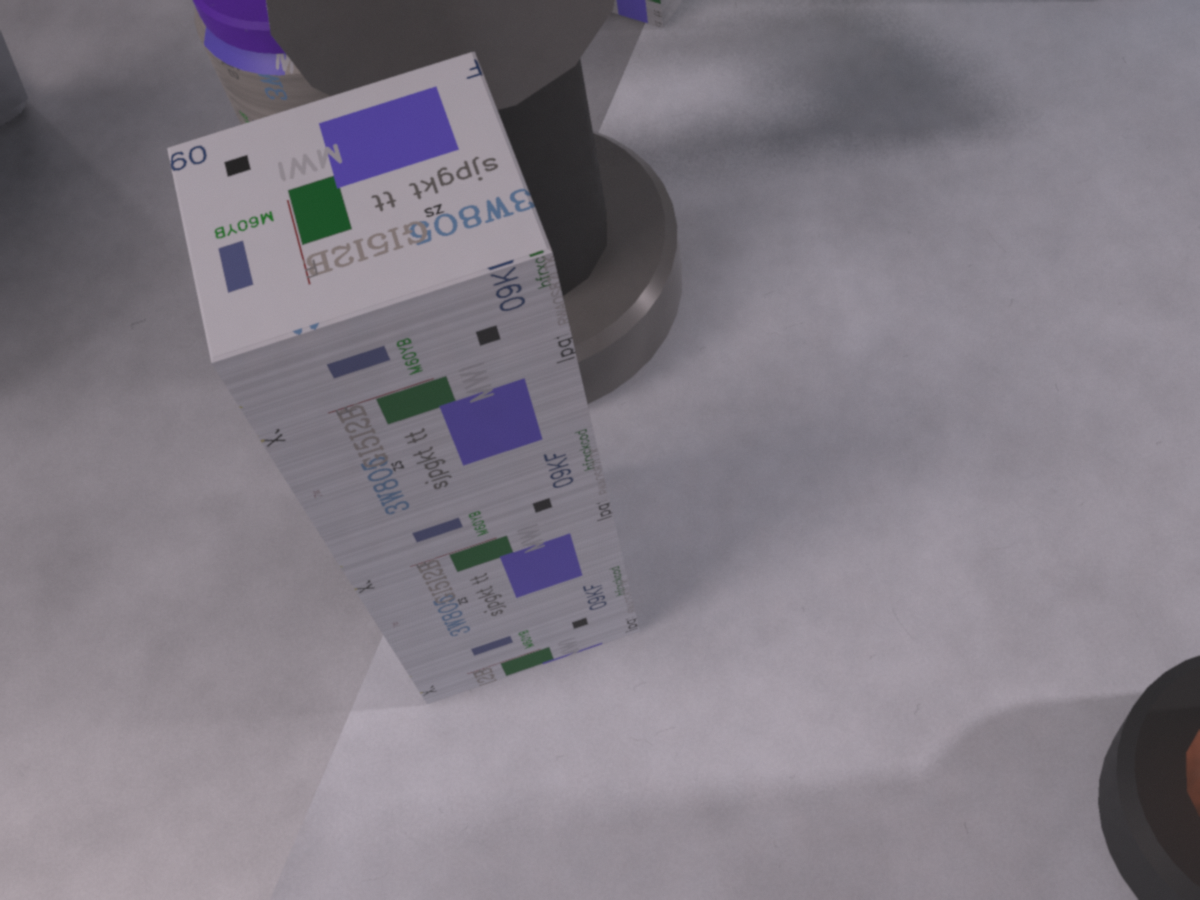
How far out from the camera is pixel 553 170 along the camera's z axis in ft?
1.446

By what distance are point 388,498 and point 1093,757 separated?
0.230m

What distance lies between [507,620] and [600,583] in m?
0.030

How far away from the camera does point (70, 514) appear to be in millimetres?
510

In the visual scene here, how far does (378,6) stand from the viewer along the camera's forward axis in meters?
0.349

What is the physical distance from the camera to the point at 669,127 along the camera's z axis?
22.49 inches

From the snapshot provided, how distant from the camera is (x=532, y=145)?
0.426m

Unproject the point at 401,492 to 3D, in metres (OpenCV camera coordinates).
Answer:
(-0.049, 0.010, 0.347)

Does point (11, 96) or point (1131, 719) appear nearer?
point (1131, 719)

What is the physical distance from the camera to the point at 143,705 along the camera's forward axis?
46.9 cm

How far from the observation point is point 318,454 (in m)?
0.323

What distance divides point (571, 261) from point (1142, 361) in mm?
202

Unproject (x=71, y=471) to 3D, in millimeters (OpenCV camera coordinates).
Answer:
(-196, 8, 520)

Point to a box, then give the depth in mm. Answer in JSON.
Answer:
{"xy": [412, 368], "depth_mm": 307}

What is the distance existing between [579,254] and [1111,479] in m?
0.194

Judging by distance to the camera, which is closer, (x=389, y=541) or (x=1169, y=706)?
(x=389, y=541)

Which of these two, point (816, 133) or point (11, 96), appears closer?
point (816, 133)

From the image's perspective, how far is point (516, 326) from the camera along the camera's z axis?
0.307m
